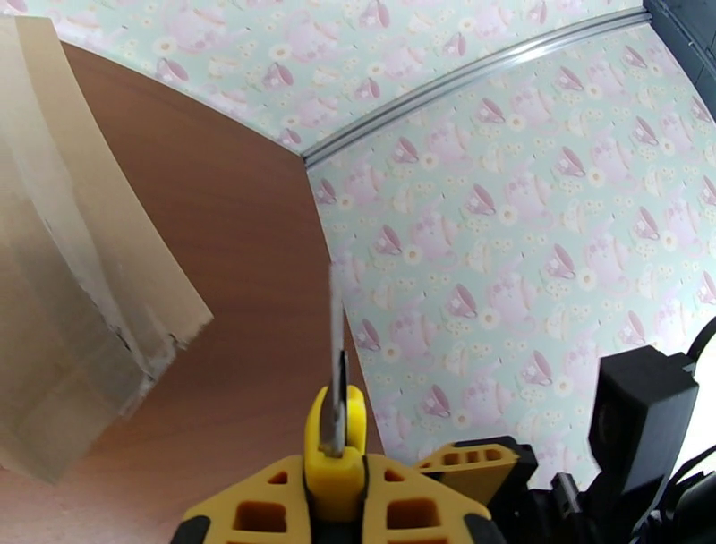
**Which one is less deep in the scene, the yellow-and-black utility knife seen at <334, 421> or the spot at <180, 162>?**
The yellow-and-black utility knife seen at <334, 421>.

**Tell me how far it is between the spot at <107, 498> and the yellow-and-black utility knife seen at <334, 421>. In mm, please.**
276 mm.

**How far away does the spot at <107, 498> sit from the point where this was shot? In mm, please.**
219 mm.

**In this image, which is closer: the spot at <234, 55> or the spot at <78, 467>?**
The spot at <78, 467>.

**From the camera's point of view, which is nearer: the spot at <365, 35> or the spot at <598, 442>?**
The spot at <598, 442>.

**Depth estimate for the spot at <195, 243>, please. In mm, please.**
427 mm.

